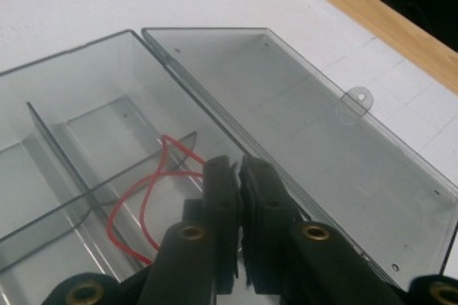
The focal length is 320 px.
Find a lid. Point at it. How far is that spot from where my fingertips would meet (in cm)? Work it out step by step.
Where the fingertips would meet: pixel (235, 192), depth ≈ 11.2 cm
Lid: pixel (368, 189), depth ≈ 18.9 cm
Forward = object depth − fingertip depth = 18.9 − 11.2 = 7.7 cm
Right of the fingertips ≈ 8.6 cm
Down from the fingertips ≈ 0.3 cm
Total distance = √(forward² + right² + down²) = √(7.7² + 8.6² + 0.3²) = 11.5 cm
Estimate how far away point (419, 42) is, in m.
0.318
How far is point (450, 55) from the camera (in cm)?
31.5
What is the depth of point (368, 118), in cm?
22.0
